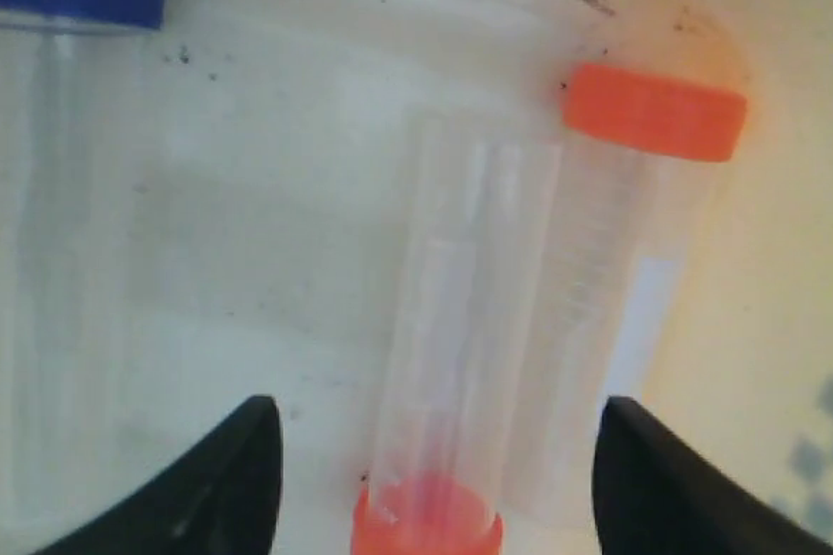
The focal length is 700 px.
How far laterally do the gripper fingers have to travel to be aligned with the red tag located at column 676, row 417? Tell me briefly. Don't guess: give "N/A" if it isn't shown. N/A
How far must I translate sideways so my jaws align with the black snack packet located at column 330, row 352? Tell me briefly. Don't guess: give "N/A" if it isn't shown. N/A
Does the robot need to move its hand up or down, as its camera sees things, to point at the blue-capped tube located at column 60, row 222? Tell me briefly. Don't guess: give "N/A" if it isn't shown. Should be up.
